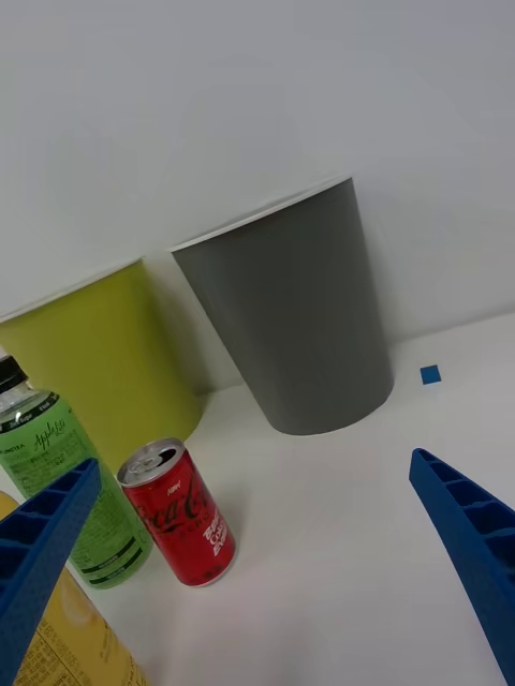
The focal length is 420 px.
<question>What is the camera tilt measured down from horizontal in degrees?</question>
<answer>18</answer>
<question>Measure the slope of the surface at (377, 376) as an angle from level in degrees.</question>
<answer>89</answer>
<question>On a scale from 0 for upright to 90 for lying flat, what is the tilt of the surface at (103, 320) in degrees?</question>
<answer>6</answer>
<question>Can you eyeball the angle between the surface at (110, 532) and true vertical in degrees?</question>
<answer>2</answer>
